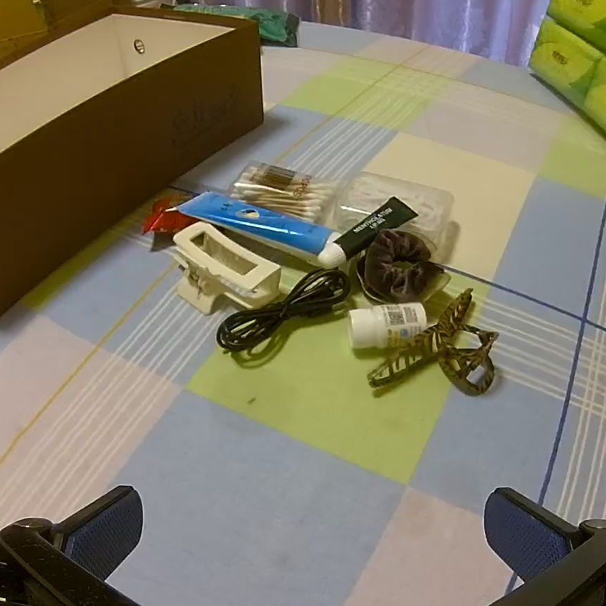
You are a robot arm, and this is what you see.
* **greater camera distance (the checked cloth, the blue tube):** the blue tube
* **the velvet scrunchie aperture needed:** 1.8 inches
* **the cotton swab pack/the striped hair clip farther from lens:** the cotton swab pack
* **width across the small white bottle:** 1.1 inches
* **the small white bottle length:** 1.9 inches
